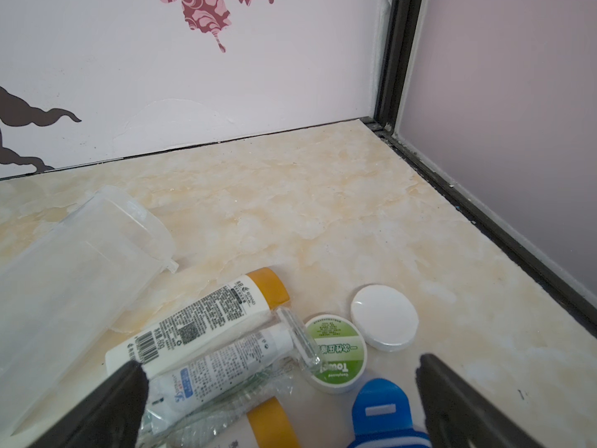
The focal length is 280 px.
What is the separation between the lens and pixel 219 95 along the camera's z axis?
0.43 m

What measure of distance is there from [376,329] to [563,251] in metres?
0.23

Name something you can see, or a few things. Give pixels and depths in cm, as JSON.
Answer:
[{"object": "tan-capped white bottle", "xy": [194, 324], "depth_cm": 18.5}, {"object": "toothpaste tube", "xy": [220, 373], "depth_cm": 16.1}, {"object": "green-labelled tub", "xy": [337, 356], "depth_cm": 18.6}, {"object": "white tub", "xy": [385, 316], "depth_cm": 20.8}, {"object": "blue toothbrush", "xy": [380, 428], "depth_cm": 16.4}]

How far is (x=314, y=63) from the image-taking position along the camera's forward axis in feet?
1.46

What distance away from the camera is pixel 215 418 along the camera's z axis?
0.502 feet

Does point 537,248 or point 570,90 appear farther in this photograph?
point 537,248

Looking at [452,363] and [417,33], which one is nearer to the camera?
[452,363]

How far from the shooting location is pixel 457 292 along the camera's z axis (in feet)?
0.79

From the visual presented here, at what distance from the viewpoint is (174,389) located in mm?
155

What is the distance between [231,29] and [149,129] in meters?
0.19

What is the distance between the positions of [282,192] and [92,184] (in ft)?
0.83

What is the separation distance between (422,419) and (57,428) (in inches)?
7.12

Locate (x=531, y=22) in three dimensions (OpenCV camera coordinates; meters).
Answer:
(0.225, -0.182, 0.280)

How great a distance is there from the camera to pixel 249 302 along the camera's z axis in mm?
201

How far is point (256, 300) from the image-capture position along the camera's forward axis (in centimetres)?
20.3

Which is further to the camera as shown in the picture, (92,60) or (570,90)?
(92,60)

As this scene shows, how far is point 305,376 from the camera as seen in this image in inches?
7.06

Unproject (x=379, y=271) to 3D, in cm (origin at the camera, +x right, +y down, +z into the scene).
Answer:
(7.1, 3.9, 25.5)
